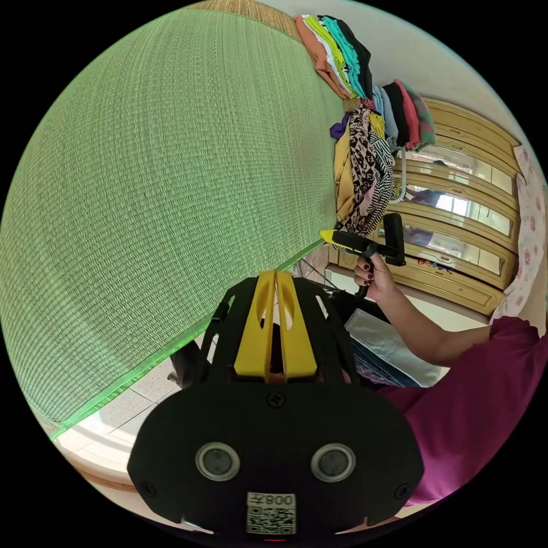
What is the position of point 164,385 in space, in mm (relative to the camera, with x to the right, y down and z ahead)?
(-648, 614, 662)

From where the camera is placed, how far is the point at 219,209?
197 mm

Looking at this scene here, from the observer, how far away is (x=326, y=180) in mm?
365

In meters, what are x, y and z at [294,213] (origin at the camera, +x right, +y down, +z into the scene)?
(0.035, -0.131, 0.308)

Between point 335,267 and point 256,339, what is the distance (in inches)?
70.09

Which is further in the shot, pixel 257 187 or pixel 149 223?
pixel 257 187

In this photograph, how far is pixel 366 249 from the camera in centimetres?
26.9

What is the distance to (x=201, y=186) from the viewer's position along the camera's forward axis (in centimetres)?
17.0

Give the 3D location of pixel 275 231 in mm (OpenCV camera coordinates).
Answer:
(-2, -85, 282)

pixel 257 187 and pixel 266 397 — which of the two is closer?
pixel 266 397

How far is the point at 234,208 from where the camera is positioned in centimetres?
21.2

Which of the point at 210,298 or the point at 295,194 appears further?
the point at 295,194

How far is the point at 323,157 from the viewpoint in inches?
13.21

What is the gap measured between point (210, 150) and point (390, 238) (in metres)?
0.343

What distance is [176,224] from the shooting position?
163 mm

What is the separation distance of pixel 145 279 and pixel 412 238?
1.459m

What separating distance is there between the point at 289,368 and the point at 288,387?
12 millimetres

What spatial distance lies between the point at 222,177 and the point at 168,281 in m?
0.152

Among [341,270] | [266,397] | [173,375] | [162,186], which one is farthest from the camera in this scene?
[341,270]

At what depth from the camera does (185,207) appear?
164 millimetres

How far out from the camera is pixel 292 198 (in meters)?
0.294

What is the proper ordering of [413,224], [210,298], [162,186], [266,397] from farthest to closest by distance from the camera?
[413,224]
[210,298]
[162,186]
[266,397]

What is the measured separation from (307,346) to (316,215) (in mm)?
362
